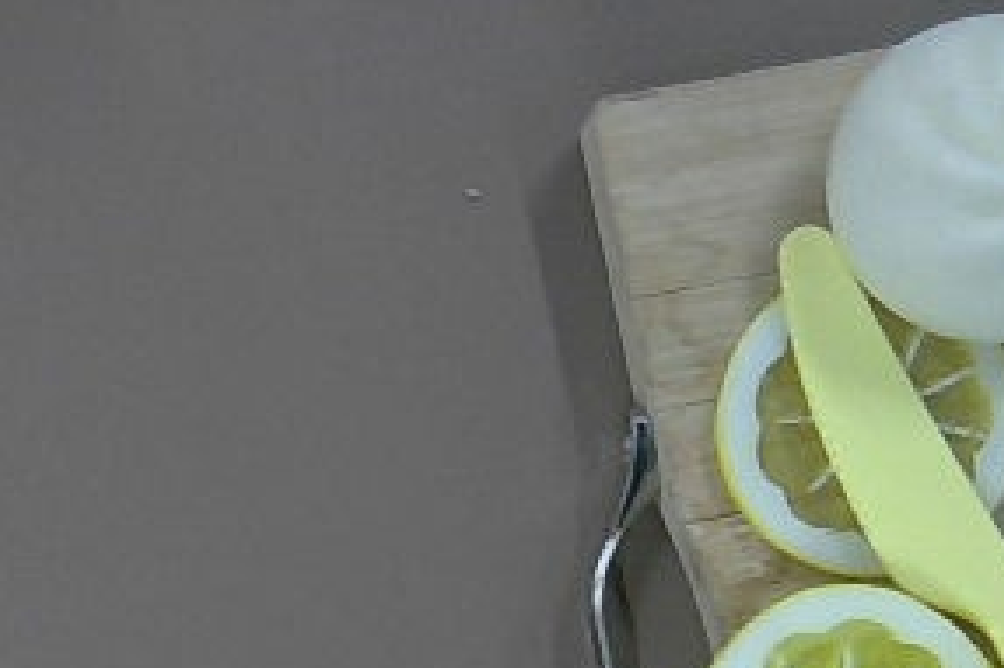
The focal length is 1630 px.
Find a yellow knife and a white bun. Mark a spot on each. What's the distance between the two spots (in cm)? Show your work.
Yellow knife: at (960, 568), depth ≈ 30.3 cm
White bun: at (988, 180), depth ≈ 28.1 cm
Difference in the image plane ≈ 6.8 cm
Depth difference = 30.3 - 28.1 = 2.2 cm
Straight-line distance = √(difference in the image plane² + depth difference²) = √(6.8² + 2.2²) = 7.1 cm
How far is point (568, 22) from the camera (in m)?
0.338
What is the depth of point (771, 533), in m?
0.308
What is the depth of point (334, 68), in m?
0.336
